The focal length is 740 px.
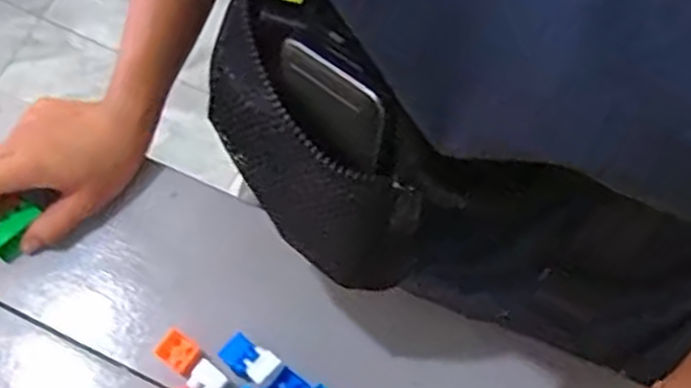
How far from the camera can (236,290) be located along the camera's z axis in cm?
48.1

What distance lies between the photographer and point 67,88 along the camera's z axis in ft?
4.740

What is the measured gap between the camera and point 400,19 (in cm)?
24.4

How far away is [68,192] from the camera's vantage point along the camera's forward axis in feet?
1.482

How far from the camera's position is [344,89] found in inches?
11.20

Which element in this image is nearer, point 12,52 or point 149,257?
point 149,257

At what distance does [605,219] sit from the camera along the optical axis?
31.9 cm

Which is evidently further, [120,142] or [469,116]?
[120,142]

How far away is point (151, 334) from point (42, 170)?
0.413ft

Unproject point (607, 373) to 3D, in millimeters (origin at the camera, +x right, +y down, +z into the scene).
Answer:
(156, 110, 465)

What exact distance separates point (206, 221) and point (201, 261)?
2.8 centimetres

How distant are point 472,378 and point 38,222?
29.3 centimetres

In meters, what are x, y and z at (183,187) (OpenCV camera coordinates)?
(-0.110, -0.004, 0.491)

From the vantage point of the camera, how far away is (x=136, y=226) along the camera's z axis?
1.575 feet

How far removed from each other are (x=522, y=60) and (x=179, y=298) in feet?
1.028

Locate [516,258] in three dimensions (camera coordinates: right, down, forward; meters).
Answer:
(0.075, 0.030, 0.344)

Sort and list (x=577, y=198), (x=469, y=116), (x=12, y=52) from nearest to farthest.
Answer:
1. (x=469, y=116)
2. (x=577, y=198)
3. (x=12, y=52)

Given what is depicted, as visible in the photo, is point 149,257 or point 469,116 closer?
point 469,116

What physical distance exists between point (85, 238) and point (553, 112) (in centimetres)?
33.9

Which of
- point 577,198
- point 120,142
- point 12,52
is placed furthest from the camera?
point 12,52

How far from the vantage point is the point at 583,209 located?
1.057 feet

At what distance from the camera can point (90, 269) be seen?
47.0cm

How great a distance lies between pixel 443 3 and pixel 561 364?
12.00 inches
